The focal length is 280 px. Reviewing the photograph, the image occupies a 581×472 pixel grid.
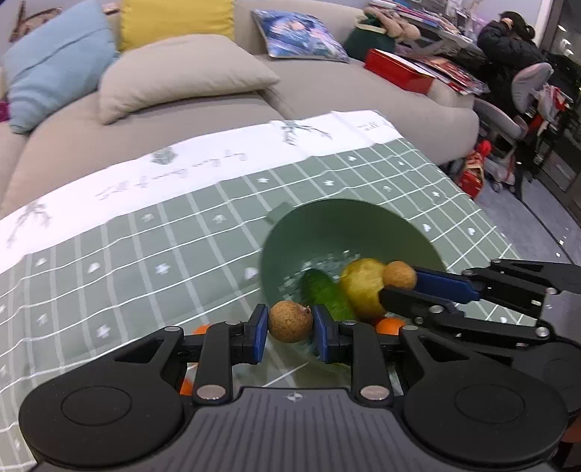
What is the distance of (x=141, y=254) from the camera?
12.52 inches

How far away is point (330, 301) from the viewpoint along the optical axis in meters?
0.24

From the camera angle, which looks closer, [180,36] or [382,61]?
[180,36]

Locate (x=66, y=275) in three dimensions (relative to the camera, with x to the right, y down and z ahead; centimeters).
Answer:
(-30.0, 4.9, 28.0)

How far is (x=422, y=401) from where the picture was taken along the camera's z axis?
0.05 m

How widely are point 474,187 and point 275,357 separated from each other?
1.27 metres

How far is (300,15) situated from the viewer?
88.5 centimetres

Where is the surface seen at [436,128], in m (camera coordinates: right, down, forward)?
(0.533, -0.398, 0.867)

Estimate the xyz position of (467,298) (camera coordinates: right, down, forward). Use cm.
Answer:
(11.2, 3.9, 14.7)

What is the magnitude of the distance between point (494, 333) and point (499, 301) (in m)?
0.06

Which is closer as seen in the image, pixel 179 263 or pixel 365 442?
pixel 365 442

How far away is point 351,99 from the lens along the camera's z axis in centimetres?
71.4

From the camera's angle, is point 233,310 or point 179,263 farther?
point 179,263

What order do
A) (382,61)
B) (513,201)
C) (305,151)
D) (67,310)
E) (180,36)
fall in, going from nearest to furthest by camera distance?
(67,310) → (305,151) → (180,36) → (382,61) → (513,201)

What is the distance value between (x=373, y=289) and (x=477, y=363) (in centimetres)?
20.6

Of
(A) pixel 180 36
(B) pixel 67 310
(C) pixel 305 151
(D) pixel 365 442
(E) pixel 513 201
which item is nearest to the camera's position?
(D) pixel 365 442

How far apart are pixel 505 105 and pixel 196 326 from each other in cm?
172.9

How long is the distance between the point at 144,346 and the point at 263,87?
0.70 metres

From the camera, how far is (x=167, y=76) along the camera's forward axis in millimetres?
524

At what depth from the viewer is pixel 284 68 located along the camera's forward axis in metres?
0.80

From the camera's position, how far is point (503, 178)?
1261 millimetres

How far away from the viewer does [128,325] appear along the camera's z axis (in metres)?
0.26

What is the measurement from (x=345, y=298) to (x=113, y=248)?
29.9 centimetres
